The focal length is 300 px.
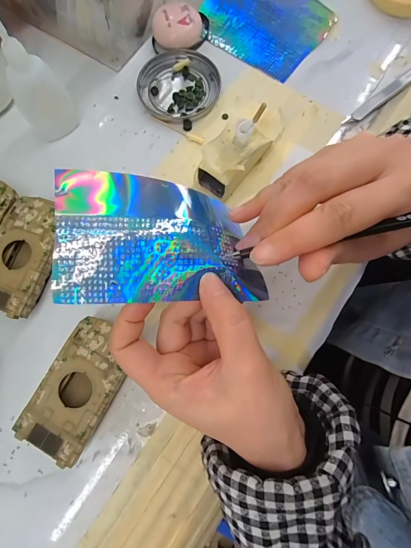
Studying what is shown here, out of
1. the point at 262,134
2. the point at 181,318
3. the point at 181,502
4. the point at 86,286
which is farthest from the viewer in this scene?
the point at 262,134

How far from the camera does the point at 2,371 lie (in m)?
0.228

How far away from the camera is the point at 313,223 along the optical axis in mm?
149

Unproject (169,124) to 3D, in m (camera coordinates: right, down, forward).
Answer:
(-0.037, -0.144, 0.287)

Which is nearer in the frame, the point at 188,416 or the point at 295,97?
the point at 188,416

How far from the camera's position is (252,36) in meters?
0.317

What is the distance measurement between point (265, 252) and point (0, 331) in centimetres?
22.2

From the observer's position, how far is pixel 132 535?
0.202 m

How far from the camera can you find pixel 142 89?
0.299 meters

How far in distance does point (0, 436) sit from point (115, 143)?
27.0 centimetres

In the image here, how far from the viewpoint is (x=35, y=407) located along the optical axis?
200 mm

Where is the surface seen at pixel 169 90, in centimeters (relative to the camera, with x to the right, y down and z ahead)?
(-3.8, -18.2, 29.8)

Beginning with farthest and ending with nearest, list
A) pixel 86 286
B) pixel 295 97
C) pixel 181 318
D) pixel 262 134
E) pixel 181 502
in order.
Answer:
pixel 295 97 → pixel 262 134 → pixel 181 502 → pixel 181 318 → pixel 86 286

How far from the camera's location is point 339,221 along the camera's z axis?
0.146 meters

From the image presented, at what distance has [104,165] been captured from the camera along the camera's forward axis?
277mm

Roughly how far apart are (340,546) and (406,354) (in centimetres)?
14.5

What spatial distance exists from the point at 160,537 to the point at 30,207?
268mm

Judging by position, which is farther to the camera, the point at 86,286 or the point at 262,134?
the point at 262,134

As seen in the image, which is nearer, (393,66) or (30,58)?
(30,58)

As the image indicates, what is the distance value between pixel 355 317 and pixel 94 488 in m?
0.300

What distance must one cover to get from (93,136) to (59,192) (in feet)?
0.504

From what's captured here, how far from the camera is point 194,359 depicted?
0.185m

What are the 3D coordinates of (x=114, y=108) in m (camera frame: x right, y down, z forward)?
(-0.092, -0.164, 0.291)
